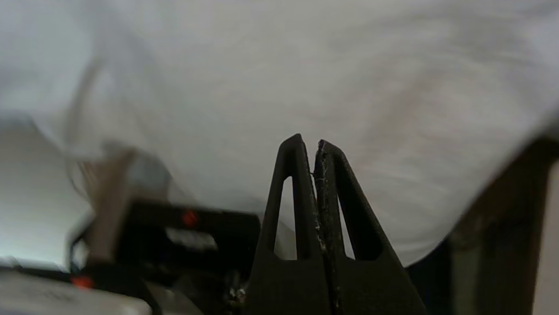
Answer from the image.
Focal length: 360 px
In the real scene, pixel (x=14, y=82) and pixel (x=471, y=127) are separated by 389 millimetres, point to point.
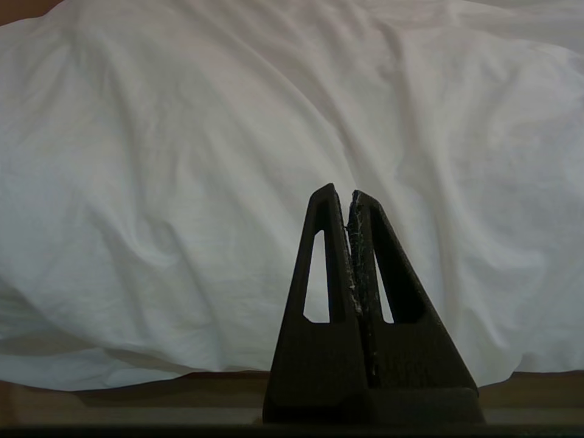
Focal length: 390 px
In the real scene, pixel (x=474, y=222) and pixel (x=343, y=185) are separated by 120 millimetres, point to point.
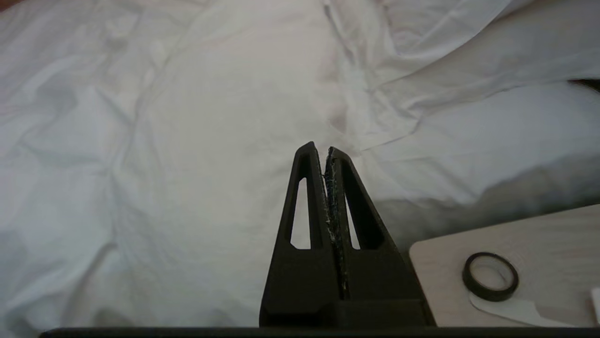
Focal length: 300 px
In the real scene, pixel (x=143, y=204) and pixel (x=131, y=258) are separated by 68 millimetres, point to point.
